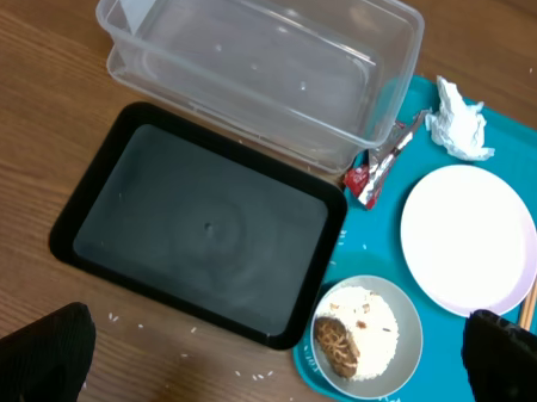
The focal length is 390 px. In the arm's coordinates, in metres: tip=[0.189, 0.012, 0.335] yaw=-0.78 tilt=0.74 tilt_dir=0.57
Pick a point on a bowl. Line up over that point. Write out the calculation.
Bowl: pixel (402, 370)
Spot straight below the gripper: (215, 299)
Error right in the image ≈ 0.199 m
Error up in the image ≈ -0.073 m
Image right, in the arm's axes = (cos(yaw), sin(yaw)) = (cos(-0.78), sin(-0.78)) = (0.711, -0.703)
Image up, in the arm's axes = (-sin(yaw), cos(yaw)) = (0.703, 0.711)
Move = error right · image right + error up · image up = 0.199 · (0.711, -0.703) + (-0.073) · (0.703, 0.711) = (0.090, -0.192) m
New position = tip + move = (0.189, 0.012) + (0.090, -0.192) = (0.279, -0.180) m
Distance to move = √(0.090² + (-0.192)²) = 0.212 m
Already lined up (within 0.02 m)? 0.212 ≥ 0.02, so no
